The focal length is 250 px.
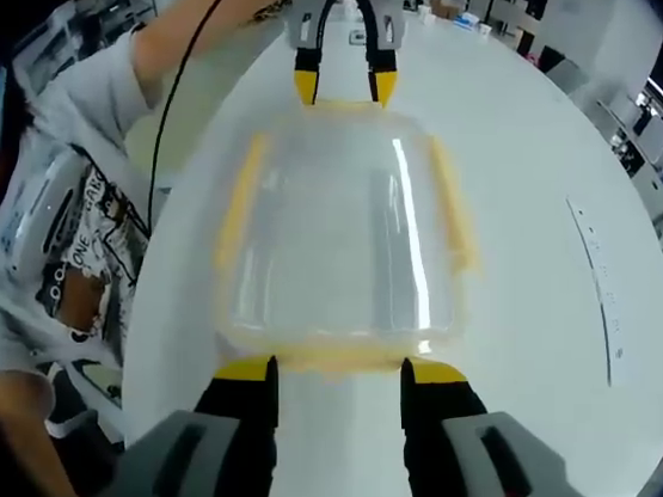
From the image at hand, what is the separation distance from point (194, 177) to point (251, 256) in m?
0.14

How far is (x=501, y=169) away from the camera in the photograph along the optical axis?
0.902ft

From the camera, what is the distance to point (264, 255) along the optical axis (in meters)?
0.21

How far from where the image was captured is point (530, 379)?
155 mm

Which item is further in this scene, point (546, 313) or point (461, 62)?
point (461, 62)

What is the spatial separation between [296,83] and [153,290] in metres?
0.23

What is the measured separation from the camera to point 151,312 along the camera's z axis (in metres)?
0.19

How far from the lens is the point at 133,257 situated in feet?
0.84

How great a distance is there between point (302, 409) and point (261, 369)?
0.325ft

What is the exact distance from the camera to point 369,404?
0.16 m

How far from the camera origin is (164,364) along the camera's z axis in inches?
6.56

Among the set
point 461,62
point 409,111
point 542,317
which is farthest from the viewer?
point 461,62

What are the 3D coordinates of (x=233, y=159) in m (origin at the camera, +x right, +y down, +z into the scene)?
(-0.118, -0.107, 0.274)

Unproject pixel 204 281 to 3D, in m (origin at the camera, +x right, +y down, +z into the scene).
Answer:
(-0.113, 0.029, 0.204)

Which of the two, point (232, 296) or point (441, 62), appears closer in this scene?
point (232, 296)

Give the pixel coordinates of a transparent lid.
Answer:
(343, 229)

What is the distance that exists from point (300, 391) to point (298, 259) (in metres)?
0.11

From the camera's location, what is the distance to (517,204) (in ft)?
0.81

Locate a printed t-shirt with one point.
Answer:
[74, 247]
